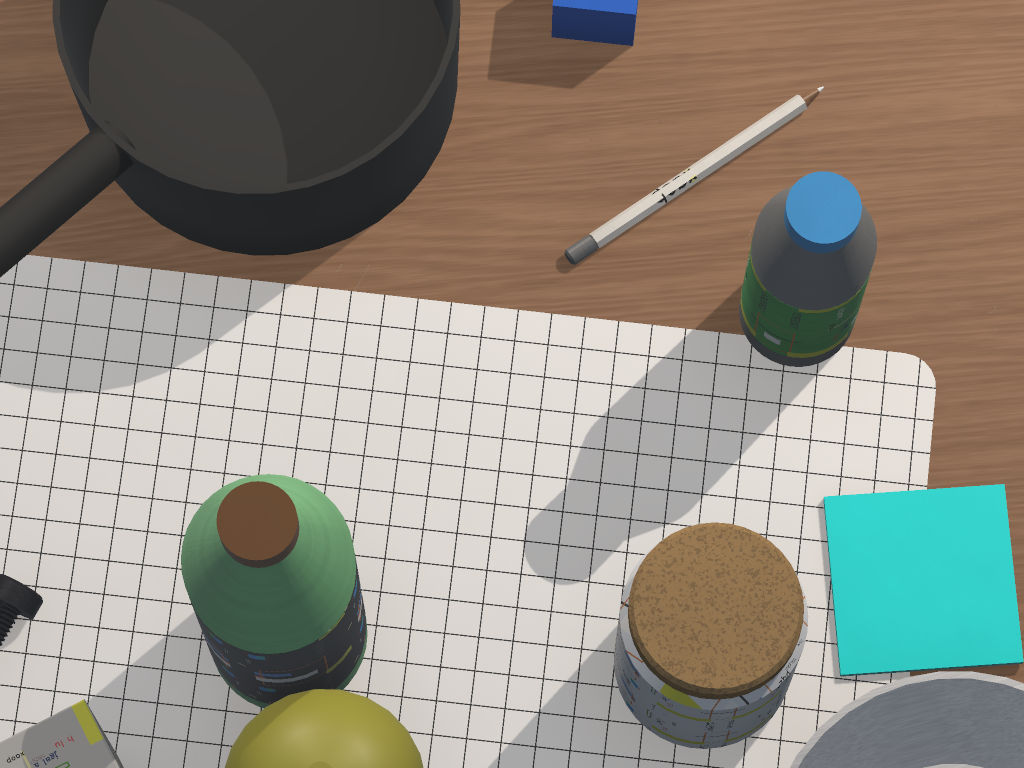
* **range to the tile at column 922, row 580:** 1.63 meters.
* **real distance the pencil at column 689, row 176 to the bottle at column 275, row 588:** 0.32 meters.
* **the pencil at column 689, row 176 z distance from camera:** 1.68 meters.
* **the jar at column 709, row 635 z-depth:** 1.51 meters.
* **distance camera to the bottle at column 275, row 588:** 1.46 meters.
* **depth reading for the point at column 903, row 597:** 1.63 meters.
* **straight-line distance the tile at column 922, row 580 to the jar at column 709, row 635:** 0.15 meters.
